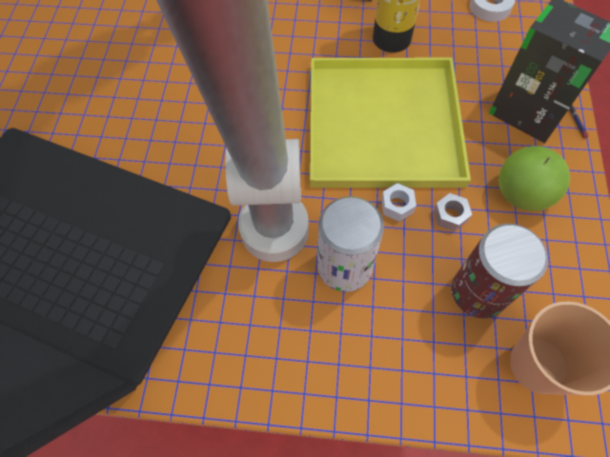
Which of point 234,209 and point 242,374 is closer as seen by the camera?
point 242,374

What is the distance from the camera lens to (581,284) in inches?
23.84

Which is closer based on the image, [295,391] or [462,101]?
[295,391]

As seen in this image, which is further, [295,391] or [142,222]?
[142,222]

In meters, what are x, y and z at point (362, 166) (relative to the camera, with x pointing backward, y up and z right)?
(-0.679, 0.084, 0.077)

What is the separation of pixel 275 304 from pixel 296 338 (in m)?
0.05

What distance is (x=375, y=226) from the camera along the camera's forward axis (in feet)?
1.67

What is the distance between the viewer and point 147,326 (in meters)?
0.58

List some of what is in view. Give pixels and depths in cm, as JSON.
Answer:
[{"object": "laptop", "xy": [86, 283], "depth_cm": 60.5}, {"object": "box", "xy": [552, 69], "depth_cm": 60.0}, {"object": "can", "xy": [348, 242], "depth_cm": 50.1}, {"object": "nut", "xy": [457, 206], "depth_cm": 64.2}]

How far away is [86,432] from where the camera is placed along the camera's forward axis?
1281 millimetres

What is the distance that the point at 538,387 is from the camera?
20.29 inches

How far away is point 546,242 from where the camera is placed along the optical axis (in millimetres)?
630

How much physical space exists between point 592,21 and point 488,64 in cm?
18.6

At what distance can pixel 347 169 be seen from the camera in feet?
2.22

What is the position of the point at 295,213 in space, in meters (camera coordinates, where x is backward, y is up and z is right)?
(-0.614, 0.018, -0.011)

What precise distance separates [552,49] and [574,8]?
0.196 feet

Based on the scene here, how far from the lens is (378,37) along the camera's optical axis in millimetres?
758

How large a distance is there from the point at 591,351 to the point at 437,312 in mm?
159
